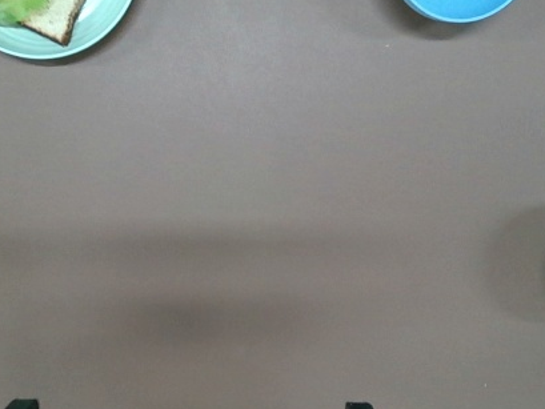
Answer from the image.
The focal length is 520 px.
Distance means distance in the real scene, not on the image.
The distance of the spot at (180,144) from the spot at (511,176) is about 35 centimetres.
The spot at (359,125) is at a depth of 55 centimetres.
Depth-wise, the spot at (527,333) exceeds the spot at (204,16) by 9 centimetres.
